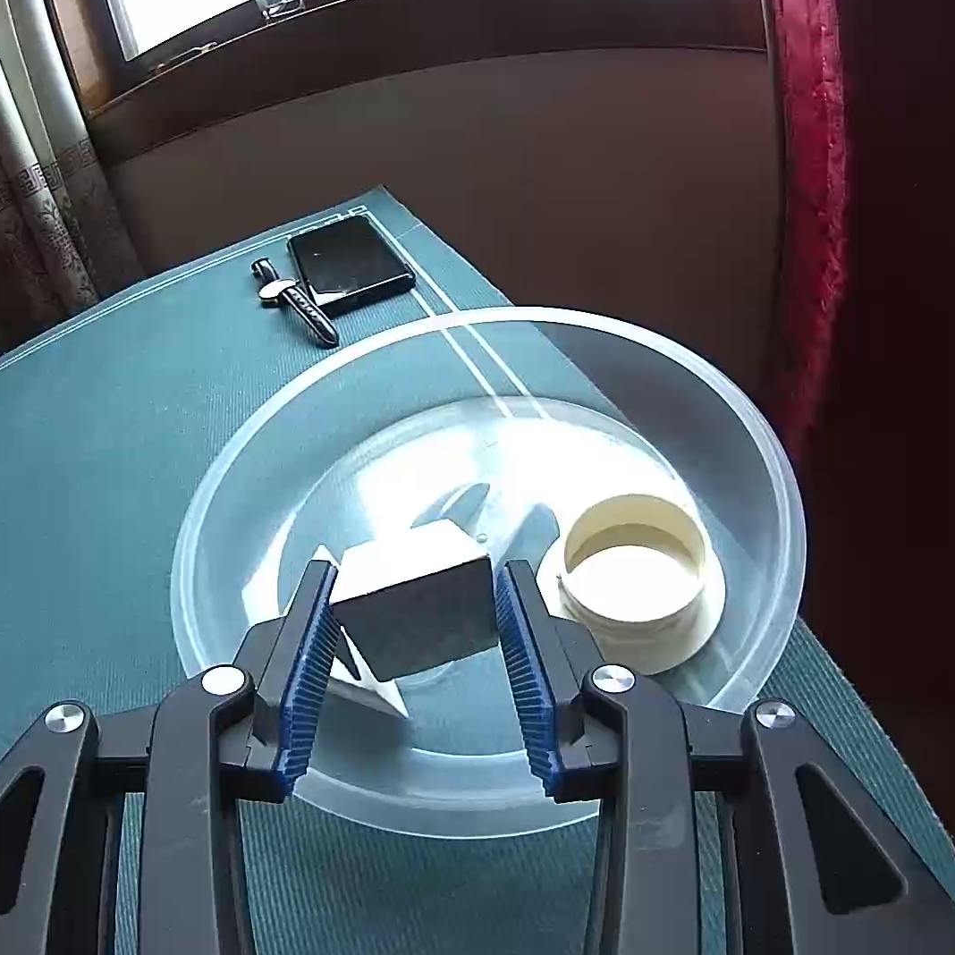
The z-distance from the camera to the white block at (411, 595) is 10 centimeters.
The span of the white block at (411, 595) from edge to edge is 3 centimeters.
